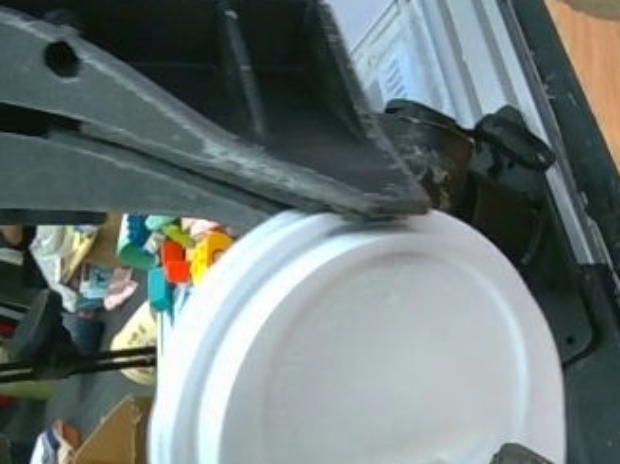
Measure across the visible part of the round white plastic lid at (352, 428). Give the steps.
Physical span ≈ 8.4 cm
Edges: (150, 428), (564, 428)
Span in the image = 564 - 150 = 414 px
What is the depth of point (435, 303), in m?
0.15
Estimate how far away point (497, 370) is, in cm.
16.0
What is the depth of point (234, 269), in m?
0.14
